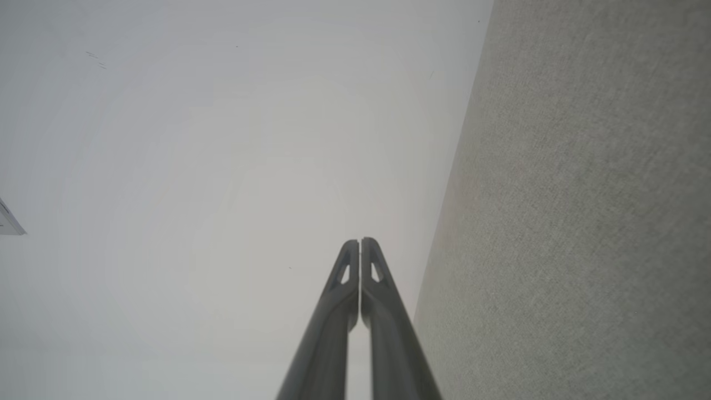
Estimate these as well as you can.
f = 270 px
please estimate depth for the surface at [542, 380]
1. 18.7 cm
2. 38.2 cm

1.

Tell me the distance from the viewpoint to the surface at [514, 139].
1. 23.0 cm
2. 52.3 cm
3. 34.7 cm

1.

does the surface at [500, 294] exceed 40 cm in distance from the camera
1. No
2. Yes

1.

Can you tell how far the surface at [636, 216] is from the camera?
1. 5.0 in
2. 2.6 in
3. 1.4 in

1.

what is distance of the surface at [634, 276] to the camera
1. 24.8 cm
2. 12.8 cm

2.

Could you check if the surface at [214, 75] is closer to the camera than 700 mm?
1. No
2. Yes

2.

